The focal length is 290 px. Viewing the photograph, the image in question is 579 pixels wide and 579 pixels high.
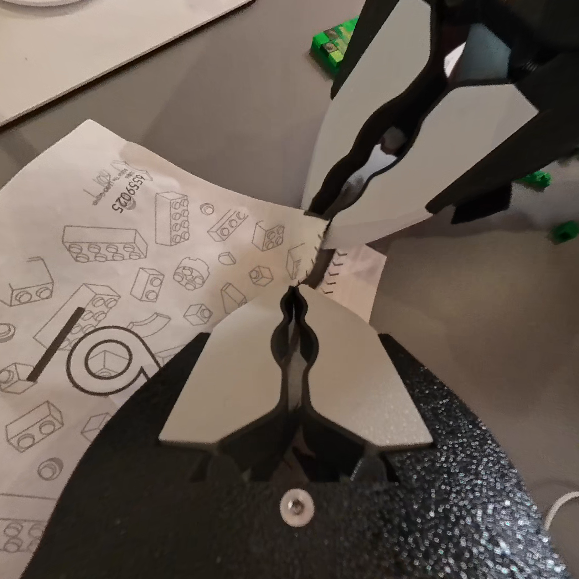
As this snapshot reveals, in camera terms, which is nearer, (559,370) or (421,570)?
(421,570)

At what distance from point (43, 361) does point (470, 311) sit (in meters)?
0.200

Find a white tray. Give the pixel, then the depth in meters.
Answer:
(100,40), 0.171 meters

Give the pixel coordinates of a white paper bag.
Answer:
(107, 262)

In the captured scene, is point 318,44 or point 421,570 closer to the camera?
point 421,570

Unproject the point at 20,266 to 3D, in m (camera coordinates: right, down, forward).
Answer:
(-0.104, -0.008, 0.113)

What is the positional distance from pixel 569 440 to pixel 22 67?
0.347 meters

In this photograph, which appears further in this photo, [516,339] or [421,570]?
[516,339]

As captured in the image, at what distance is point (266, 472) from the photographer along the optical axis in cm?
11.9

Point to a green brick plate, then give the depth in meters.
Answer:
[333, 44], 0.194 meters

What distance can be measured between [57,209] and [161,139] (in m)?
0.067

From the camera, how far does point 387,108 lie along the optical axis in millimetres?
118

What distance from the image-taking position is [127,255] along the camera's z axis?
131mm

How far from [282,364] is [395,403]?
0.206 feet

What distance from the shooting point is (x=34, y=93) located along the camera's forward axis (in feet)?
0.509

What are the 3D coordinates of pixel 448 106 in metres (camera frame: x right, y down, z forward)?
(0.056, -0.064, 0.105)

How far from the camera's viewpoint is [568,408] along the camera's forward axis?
151mm

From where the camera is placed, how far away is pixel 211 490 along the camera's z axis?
0.050 m

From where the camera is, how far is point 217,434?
0.063 metres

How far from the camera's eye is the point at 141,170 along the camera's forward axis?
0.148m
